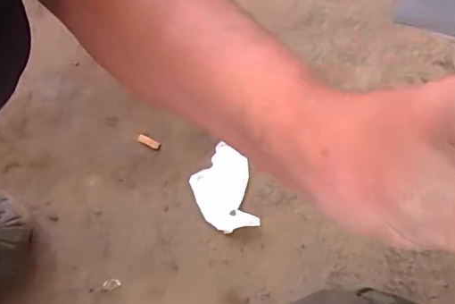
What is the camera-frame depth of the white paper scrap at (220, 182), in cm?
64.8
